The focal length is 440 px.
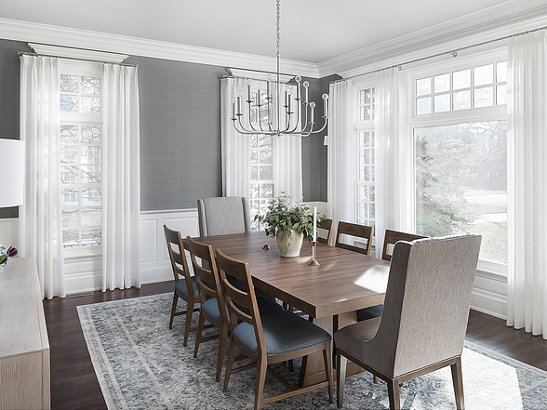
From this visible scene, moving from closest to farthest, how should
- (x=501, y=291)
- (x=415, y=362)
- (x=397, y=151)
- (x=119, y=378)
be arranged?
(x=415, y=362) < (x=119, y=378) < (x=501, y=291) < (x=397, y=151)

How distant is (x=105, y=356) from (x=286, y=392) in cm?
150

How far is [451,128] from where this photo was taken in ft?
15.1

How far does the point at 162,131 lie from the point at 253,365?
11.2 feet

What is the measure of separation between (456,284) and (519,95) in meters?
2.35

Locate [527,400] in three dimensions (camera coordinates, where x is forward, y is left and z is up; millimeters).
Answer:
(2579, -1512, -1161)

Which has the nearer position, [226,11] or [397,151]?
[226,11]

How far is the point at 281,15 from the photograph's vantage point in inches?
165

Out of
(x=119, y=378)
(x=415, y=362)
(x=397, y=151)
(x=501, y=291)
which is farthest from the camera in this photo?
(x=397, y=151)

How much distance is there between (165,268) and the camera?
17.8ft

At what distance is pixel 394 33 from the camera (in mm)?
4692

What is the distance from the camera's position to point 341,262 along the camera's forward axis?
3.12 m

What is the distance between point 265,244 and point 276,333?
130 cm

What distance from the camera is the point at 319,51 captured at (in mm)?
5523

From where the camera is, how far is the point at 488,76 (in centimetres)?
420

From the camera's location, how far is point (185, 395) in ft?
8.75

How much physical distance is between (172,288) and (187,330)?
5.69 ft

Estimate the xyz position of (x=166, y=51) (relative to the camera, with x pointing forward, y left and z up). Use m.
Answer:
(5.22, 1.26, 1.82)

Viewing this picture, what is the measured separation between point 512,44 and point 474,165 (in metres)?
1.17

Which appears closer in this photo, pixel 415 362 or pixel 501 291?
pixel 415 362

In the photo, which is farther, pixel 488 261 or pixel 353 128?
pixel 353 128

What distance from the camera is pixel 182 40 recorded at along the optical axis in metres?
5.04

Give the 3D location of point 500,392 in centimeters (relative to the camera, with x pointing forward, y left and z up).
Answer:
(267, -140, -116)
